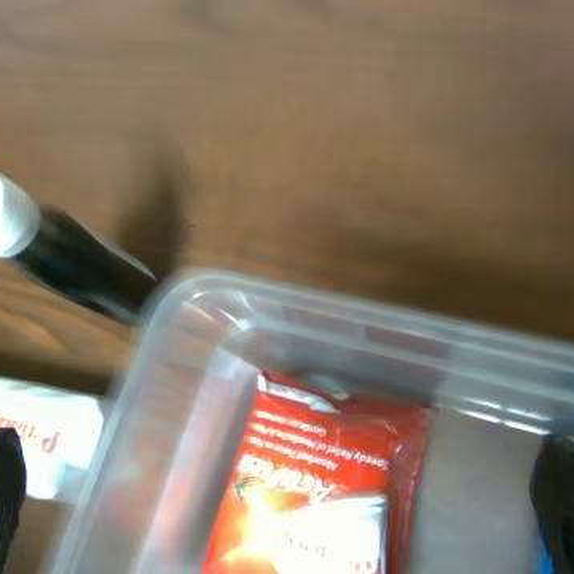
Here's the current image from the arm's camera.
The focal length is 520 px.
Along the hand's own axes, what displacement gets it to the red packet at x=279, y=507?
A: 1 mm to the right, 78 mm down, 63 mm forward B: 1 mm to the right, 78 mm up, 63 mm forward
A
